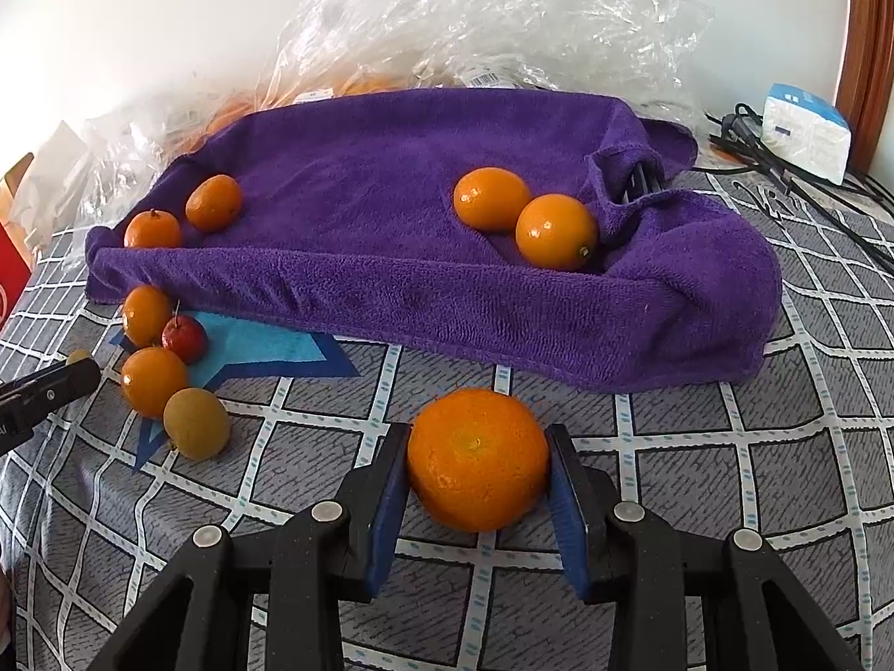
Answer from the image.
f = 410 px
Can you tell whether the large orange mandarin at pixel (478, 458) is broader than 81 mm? no
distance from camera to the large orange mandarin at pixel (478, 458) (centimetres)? 9.6 cm
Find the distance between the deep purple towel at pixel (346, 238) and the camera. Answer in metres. 0.200 m
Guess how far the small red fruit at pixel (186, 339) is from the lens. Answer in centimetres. 14.9 cm
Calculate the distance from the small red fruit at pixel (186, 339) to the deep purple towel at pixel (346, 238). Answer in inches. 3.8 in
